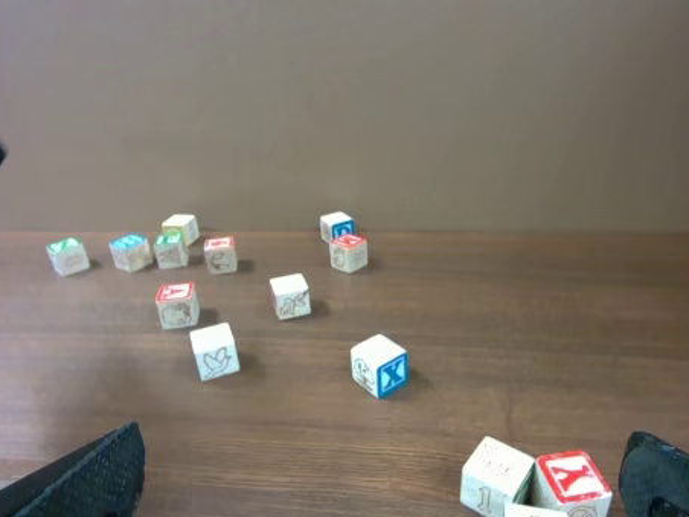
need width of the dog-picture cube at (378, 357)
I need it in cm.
Approx. 4 centimeters

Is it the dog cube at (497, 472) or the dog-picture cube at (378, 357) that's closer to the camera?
The dog cube

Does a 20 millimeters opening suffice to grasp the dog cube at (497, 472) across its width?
No

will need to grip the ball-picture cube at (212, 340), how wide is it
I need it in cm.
Approx. 3 centimeters

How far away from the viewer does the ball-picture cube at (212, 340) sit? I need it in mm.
Approx. 373 millimeters

